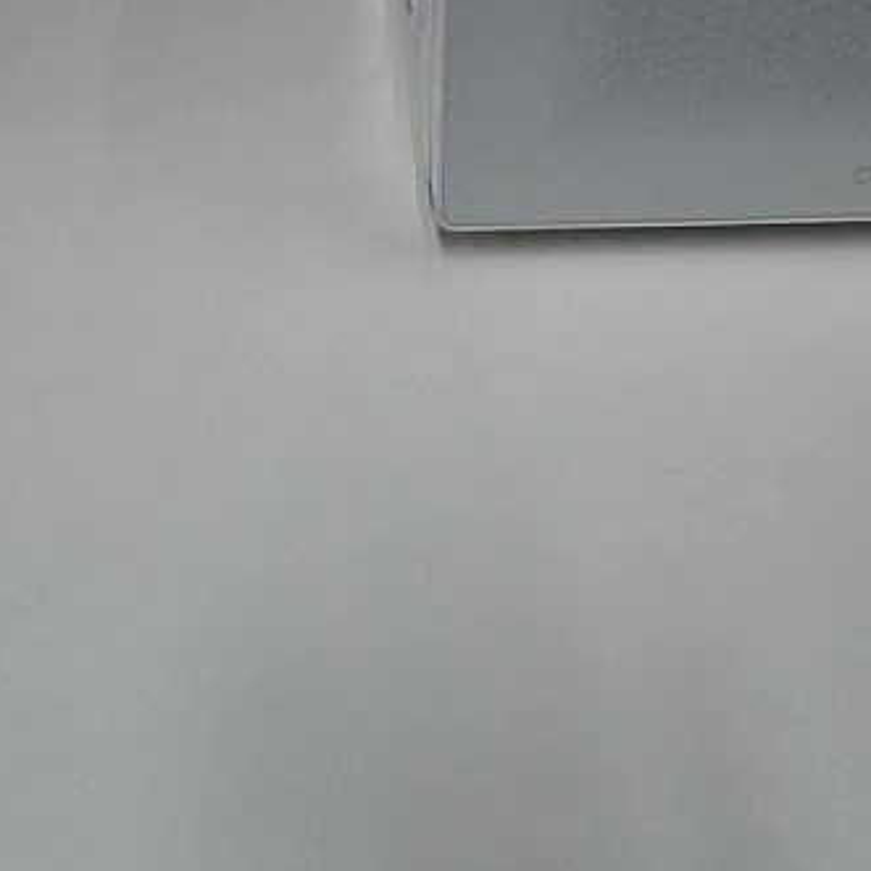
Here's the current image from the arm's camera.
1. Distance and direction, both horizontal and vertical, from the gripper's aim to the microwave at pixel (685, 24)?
Right by 7.4 centimeters and up by 3.3 centimeters
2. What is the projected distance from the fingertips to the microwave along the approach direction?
37.3 centimeters
